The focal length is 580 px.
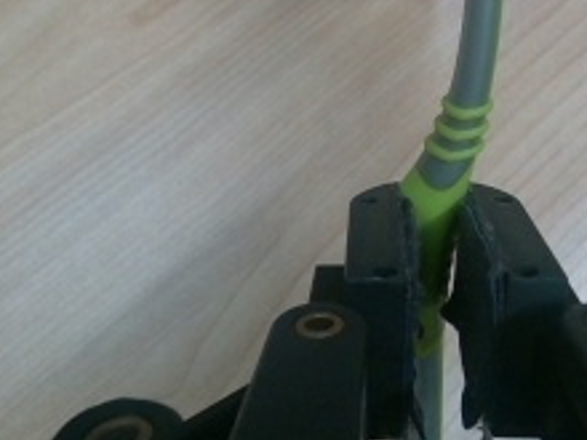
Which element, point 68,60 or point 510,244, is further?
point 68,60

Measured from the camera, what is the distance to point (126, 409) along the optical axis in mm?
65

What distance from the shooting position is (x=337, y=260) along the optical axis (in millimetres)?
191

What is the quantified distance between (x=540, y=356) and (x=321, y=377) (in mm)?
33

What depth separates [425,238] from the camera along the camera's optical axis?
0.103 metres

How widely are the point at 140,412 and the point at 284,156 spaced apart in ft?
0.464

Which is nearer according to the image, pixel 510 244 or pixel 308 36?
pixel 510 244

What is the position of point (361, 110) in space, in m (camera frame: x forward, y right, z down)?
(0.199, 0.024, -0.038)

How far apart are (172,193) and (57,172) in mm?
39

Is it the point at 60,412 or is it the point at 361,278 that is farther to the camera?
the point at 60,412

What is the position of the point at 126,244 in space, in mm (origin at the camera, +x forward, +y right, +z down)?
(200, -54, 8)

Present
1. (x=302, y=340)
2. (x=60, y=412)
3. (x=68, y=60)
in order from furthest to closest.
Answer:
(x=68, y=60) > (x=60, y=412) > (x=302, y=340)

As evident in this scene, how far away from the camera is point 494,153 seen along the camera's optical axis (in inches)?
7.54

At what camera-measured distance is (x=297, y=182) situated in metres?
0.197

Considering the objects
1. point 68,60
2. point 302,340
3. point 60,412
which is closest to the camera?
point 302,340

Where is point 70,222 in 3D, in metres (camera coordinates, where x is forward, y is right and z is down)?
(0.203, -0.072, 0.001)

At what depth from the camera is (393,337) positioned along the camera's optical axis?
8.0 cm

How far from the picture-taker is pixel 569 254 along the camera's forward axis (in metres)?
0.183

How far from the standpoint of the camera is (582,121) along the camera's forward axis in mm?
190

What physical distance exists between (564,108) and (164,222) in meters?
0.143

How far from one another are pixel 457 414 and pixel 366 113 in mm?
104

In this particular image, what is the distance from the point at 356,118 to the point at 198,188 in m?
0.058

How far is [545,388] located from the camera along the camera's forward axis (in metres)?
0.075
